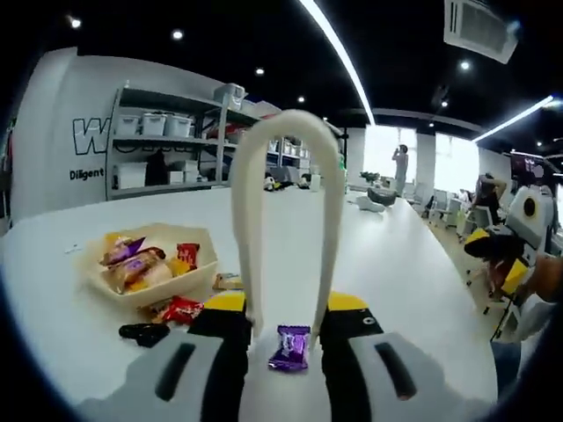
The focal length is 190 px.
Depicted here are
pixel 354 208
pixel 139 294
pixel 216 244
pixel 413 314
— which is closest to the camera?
pixel 139 294

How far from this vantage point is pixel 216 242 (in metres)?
0.318

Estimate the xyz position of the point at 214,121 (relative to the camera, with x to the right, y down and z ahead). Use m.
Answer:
(-1.170, -1.480, 2.660)

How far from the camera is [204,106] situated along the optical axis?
81.91 inches

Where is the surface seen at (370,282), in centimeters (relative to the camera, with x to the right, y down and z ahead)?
(11.3, 9.4, 21.2)

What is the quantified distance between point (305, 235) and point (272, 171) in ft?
10.346

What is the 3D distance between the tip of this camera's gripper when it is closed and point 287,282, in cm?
9.6

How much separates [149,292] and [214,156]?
3.067 m

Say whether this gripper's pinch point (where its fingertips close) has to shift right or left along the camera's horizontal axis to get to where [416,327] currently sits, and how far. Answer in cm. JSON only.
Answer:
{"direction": "right", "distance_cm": 13.3}

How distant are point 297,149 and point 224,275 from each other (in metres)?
4.155

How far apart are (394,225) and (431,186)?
5.339 meters

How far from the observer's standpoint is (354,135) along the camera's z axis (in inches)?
201.46

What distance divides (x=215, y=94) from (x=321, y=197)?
2.564 metres

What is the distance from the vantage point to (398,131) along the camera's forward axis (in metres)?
4.407

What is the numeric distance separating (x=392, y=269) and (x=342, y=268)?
8.4 centimetres

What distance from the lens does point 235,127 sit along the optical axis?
309.0 cm

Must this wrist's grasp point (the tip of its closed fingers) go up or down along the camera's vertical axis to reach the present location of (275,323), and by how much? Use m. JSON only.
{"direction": "down", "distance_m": 0.051}

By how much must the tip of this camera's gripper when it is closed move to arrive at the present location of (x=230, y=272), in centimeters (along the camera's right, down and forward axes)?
(-6.8, 2.9, 10.1)

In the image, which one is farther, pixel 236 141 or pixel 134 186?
pixel 236 141

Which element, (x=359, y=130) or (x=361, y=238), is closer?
(x=361, y=238)

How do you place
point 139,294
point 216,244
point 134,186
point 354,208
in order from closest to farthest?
point 139,294 → point 216,244 → point 354,208 → point 134,186

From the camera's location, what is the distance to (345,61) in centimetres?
184.3

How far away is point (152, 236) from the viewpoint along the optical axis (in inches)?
10.27

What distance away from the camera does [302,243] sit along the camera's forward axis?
34.7 cm

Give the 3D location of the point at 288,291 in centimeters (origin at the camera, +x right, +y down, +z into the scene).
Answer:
(0.5, 9.1, 19.6)

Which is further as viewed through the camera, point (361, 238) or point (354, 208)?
point (354, 208)

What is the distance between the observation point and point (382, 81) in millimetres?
2667
